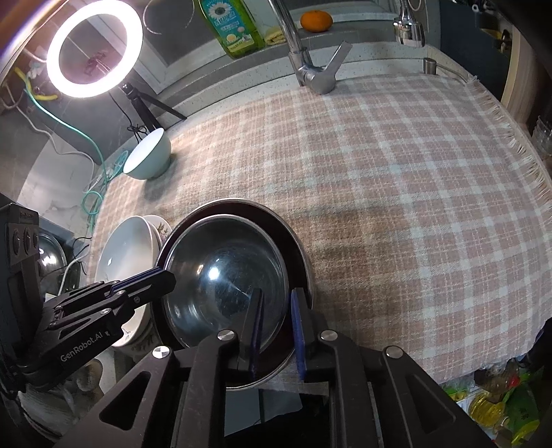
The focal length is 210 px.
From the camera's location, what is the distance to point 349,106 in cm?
25.2

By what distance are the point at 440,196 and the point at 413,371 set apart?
19.6cm

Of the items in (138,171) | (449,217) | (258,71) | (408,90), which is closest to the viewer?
(449,217)

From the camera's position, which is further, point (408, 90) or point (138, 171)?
point (138, 171)

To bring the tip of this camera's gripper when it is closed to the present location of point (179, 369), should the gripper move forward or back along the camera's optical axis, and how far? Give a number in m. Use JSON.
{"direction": "back", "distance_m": 0.066}

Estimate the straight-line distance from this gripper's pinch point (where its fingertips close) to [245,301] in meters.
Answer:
0.04

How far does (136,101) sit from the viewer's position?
0.35 m

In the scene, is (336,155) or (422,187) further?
(336,155)

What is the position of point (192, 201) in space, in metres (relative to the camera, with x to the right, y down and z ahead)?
(-0.120, -0.053, 0.283)

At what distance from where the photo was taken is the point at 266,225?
14.6 centimetres

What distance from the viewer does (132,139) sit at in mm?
519

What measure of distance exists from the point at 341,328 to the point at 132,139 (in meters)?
0.75

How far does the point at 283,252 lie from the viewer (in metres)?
0.14

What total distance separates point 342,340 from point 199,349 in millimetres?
55

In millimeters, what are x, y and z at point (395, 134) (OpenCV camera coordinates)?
(148, -130, 213)

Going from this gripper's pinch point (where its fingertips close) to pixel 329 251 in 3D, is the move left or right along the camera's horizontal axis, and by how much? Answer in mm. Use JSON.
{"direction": "right", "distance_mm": 49}

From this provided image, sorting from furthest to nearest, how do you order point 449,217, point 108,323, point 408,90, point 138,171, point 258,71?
point 258,71 > point 138,171 > point 408,90 > point 449,217 > point 108,323

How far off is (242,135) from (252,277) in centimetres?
24.0

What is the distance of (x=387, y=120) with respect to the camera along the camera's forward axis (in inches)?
8.83

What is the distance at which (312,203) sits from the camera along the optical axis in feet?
0.72

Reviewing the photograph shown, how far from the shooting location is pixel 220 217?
15.8cm

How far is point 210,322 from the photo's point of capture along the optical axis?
16.1 centimetres

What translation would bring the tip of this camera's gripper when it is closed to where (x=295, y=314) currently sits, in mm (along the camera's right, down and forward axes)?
(7, -1, -34)

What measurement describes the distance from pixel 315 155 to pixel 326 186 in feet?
0.16

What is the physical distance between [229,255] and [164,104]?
51.1 cm

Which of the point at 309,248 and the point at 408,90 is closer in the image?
the point at 309,248

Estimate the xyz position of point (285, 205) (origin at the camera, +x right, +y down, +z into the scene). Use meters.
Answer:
(0.009, -0.037, 0.231)
